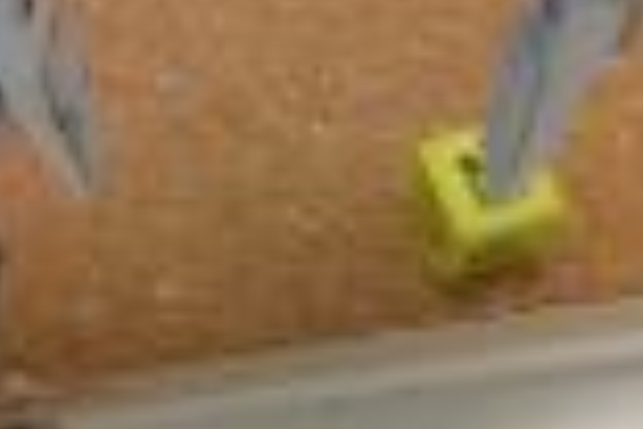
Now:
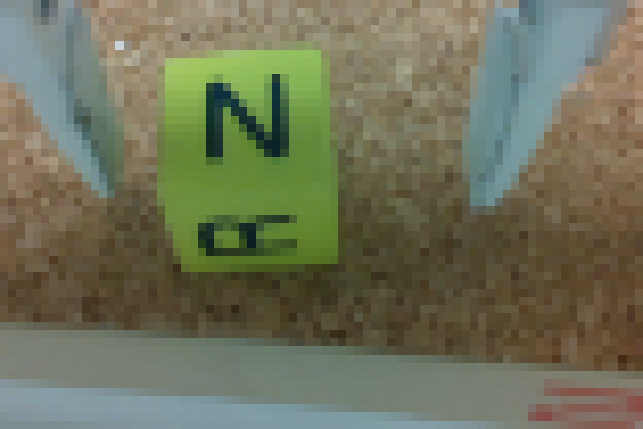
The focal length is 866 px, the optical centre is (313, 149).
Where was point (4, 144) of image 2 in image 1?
[270, 217]
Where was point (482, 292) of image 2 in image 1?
[628, 254]
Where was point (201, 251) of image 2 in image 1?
[464, 266]
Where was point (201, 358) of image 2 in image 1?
[456, 335]
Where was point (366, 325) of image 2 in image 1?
[568, 289]
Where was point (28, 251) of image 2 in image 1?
[327, 290]
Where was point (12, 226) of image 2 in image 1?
[307, 275]
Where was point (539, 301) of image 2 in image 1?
out of view
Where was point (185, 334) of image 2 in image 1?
[458, 321]
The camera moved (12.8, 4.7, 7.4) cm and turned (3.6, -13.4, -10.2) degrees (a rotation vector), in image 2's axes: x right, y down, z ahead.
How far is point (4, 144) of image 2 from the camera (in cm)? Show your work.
Match in image 1: (270, 217)
Lens distortion: small
Without the rotation = (270, 217) rotated by (-3.6, 13.4, 10.2) degrees = (457, 283)
Parallax in x = 457 − 4 = 453 px
Pixels from centre = 457 − 313 = 144 px
Depth = (focal length × move right − pixels from centre × move ahead) ÷ parallax = (866 × 12.8 − 144 × 7.4) ÷ 453 = (11084.8 − 1065.6) ÷ 453 = 10019.2 ÷ 453 = 22.1 cm
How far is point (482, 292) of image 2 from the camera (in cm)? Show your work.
Match in image 1: (628, 254)
Lens distortion: small
Without the rotation = (628, 254) rotated by (-3.6, 13.4, 10.2) degrees = (855, 408)
Parallax in x = 855 − 482 = 373 px
Pixels from centre = 855 − 313 = 542 px
Depth = (focal length × move right − pixels from centre × move ahead) ÷ parallax = (866 × 12.8 − 542 × 7.4) ÷ 373 = (11084.8 − 4010.8) ÷ 373 = 7074 ÷ 373 = 19.0 cm
